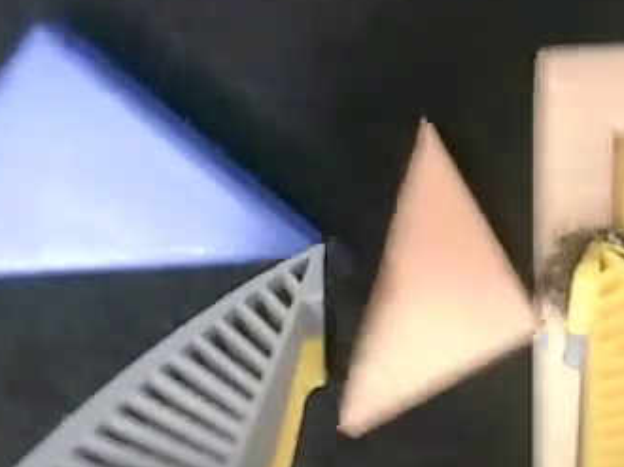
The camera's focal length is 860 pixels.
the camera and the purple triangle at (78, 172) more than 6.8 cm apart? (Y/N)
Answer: Y
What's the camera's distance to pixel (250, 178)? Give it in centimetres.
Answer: 12.1 cm
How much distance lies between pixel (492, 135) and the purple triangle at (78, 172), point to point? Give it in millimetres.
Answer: 56 mm
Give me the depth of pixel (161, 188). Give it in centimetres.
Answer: 11.7 cm
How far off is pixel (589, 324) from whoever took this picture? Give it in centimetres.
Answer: 10.8 cm
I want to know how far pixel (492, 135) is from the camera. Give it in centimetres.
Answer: 11.5 cm
